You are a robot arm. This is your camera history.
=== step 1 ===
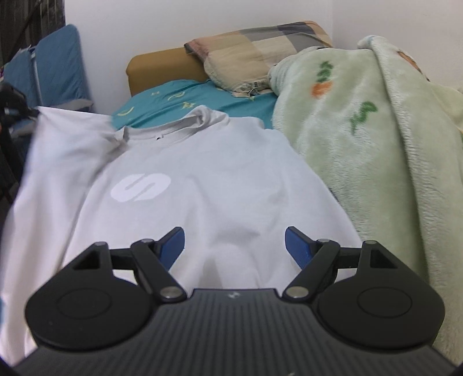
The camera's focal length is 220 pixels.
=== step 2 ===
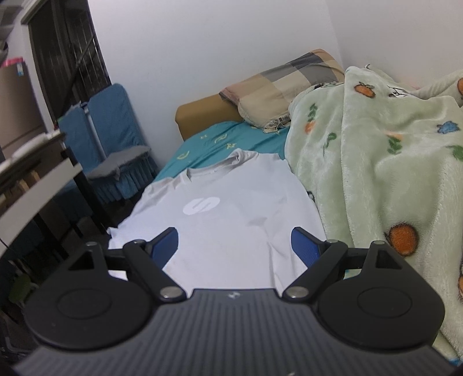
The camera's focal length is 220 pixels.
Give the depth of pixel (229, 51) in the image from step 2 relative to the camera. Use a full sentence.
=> Pixel (229, 51) in the image from step 2 is at a depth of 115.0 cm.
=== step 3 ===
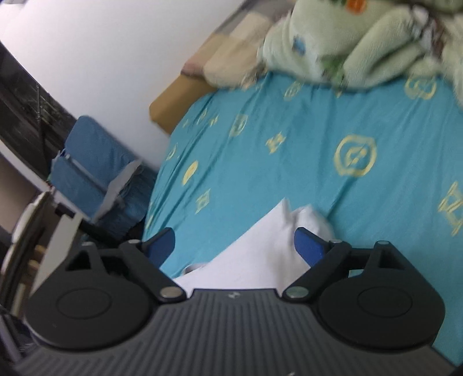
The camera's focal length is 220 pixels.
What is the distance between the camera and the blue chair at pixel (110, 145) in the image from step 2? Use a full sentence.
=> The picture puts the blue chair at pixel (110, 145) in the image from step 2 at a depth of 143.6 cm.
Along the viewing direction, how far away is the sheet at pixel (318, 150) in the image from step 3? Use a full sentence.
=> The estimated depth of the sheet at pixel (318, 150) in the image from step 3 from the camera is 34.7 cm.
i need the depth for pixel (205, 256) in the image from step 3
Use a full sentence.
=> The z-distance from the camera to pixel (205, 256) in the image from step 3 is 36.6 cm.
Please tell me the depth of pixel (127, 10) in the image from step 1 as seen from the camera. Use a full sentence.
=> In camera coordinates, pixel (127, 10) in the image from step 1 has a depth of 76.6 cm.
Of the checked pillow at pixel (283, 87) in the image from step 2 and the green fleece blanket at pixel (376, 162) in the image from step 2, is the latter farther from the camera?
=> no
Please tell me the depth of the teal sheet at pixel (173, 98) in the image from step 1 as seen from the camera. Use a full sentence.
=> Relative to the camera, the teal sheet at pixel (173, 98) in the image from step 1 sits at a depth of 70.7 cm.
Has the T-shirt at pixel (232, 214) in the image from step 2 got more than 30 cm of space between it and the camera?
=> yes
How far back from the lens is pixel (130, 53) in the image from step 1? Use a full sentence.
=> Looking through the camera, pixel (130, 53) in the image from step 1 is about 92.3 cm away.
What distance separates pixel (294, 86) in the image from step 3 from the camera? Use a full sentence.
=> From the look of it, pixel (294, 86) in the image from step 3 is 54.8 cm from the camera.
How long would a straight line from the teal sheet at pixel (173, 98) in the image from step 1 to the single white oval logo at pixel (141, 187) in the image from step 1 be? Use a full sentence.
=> The Euclidean distance from the teal sheet at pixel (173, 98) in the image from step 1 to the single white oval logo at pixel (141, 187) in the image from step 1 measures 49.9 cm.
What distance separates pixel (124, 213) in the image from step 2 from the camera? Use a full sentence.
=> In camera coordinates, pixel (124, 213) in the image from step 2 has a depth of 156.5 cm.
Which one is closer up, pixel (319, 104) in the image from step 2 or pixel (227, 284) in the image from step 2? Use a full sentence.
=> Between pixel (319, 104) in the image from step 2 and pixel (227, 284) in the image from step 2, the one that comes first in depth is pixel (227, 284) in the image from step 2.
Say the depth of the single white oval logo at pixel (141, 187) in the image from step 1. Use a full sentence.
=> In camera coordinates, the single white oval logo at pixel (141, 187) in the image from step 1 has a depth of 31.8 cm.
